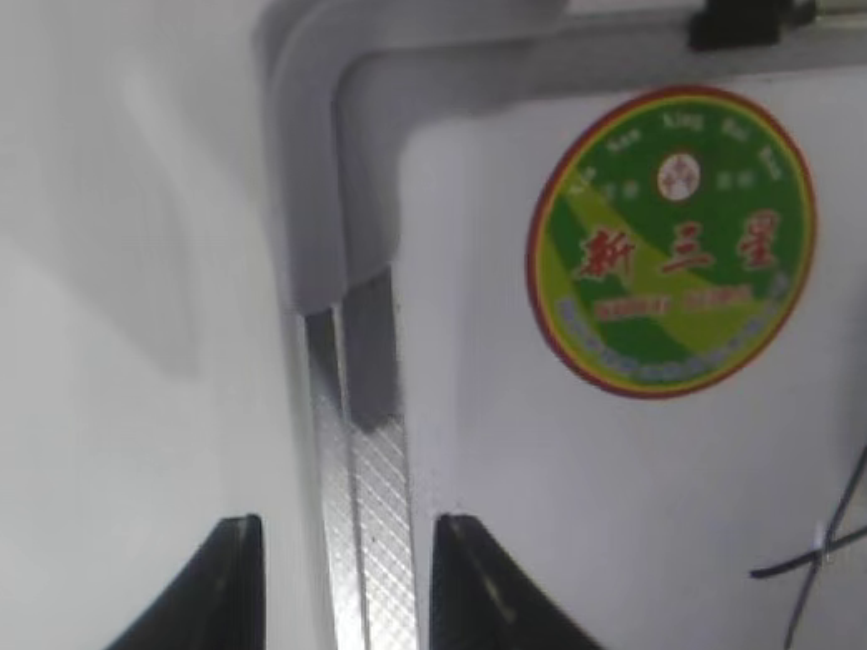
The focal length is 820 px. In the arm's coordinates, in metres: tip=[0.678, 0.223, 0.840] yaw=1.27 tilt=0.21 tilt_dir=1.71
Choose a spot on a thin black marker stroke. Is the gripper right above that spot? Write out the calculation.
Thin black marker stroke: pixel (831, 544)
Going straight down, the gripper lands at: (315, 499)
Offset right in the image ≈ 0.110 m
Offset up in the image ≈ -0.017 m
Image right, in the arm's axes = (cos(yaw), sin(yaw)) = (cos(1.27), sin(1.27)) = (0.296, 0.955)
Image up, in the arm's axes = (-sin(yaw), cos(yaw)) = (-0.955, 0.296)
Move = offset right * image right + offset up * image up = 0.110 * (0.296, 0.955) + (-0.017) * (-0.955, 0.296) = (0.049, 0.100) m
New position = tip + move = (0.678, 0.223) + (0.049, 0.100) = (0.727, 0.323) m
Distance to move = sqrt(0.049^2 + 0.100^2) = 0.111 m
Lined up (within 0.02 m)? 0.111 >= 0.02, so no
